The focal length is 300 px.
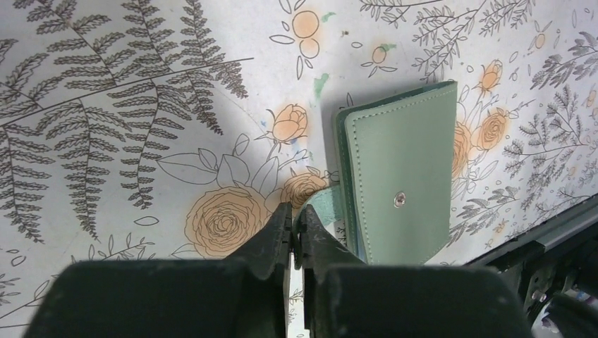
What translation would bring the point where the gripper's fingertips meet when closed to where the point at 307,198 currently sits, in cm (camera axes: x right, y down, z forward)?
(0.6, -0.5, 1.3)

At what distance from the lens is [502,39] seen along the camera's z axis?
184 mm

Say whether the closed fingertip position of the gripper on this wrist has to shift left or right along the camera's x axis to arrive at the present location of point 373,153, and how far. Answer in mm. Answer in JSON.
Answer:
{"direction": "right", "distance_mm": 37}

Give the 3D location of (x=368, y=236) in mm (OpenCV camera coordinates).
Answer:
(36, 35, 163)

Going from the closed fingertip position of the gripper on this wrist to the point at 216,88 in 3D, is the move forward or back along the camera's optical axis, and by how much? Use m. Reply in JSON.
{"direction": "back", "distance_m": 0.024}

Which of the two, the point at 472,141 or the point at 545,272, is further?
the point at 545,272

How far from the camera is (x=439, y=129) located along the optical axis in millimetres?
166

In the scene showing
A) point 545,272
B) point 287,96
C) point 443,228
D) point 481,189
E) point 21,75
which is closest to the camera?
point 21,75

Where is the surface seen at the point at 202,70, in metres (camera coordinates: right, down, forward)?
(-0.039, -0.040, 0.120)

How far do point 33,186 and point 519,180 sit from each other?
0.308 metres

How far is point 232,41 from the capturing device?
121 millimetres

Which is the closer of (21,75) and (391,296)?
(391,296)

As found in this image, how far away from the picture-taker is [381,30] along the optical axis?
14.8 cm

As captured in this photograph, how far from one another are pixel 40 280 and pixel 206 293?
134 millimetres

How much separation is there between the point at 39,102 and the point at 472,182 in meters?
0.246

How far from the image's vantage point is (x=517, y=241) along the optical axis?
28.2 cm

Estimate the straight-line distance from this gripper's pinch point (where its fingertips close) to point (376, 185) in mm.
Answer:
43

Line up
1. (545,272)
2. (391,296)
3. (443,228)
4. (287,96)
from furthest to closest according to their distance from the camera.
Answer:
(545,272), (443,228), (287,96), (391,296)

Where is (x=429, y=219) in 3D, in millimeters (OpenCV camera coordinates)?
(79, 29, 186)

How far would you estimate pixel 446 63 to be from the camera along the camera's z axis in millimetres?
172

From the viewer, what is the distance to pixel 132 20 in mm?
106

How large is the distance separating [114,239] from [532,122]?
0.919 feet

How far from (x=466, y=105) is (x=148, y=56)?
18.0cm

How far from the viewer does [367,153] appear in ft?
0.474

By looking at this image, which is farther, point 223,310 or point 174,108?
point 174,108

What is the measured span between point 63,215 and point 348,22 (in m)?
0.145

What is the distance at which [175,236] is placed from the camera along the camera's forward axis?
0.454 ft
